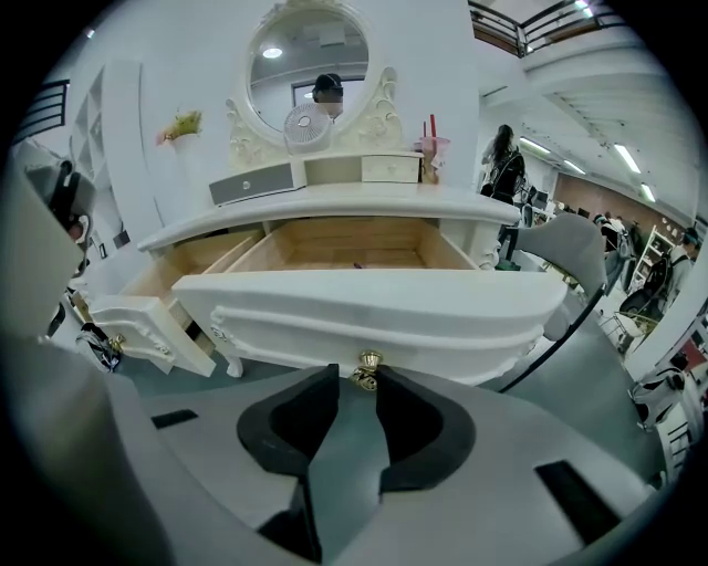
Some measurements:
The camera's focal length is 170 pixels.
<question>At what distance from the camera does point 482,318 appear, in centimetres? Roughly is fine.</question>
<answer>In this image, the depth of point 482,318 is roughly 10 cm.</answer>
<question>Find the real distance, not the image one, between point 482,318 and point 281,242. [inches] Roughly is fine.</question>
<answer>The segment joining point 482,318 and point 281,242 has a length of 14 in.</answer>
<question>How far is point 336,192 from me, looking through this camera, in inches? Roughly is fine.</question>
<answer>The estimated depth of point 336,192 from the camera is 11 in.</answer>
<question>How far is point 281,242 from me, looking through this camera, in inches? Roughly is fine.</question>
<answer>The distance from the camera to point 281,242 is 13 in.</answer>
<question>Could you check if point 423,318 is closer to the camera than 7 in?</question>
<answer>yes</answer>
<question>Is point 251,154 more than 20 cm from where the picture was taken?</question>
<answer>yes</answer>
